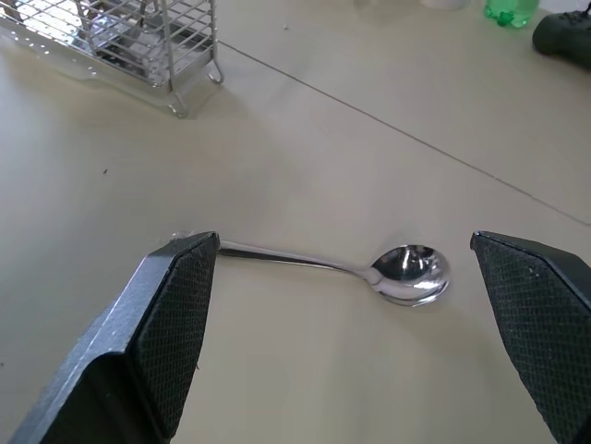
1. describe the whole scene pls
A pale, mostly clear surface with a thin dark line running diagonally across it has a metal spoon lying between the gripper's two dark textured fingers. A wire rack stands at the top left. At the top right, partly cut off, are a green translucent item and a black object.
2. Need depth of the spoon seen at (368, 270) from the camera. (in meters) Answer in JSON.
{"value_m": 0.224}
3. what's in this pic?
A shiny metal spoon lies on a pale surface between two dark gripper fingers, with a wire rack and a few other items near the top edge.
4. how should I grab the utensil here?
Close the fingers across the narrow handle, since the bowl is smooth and rounded.
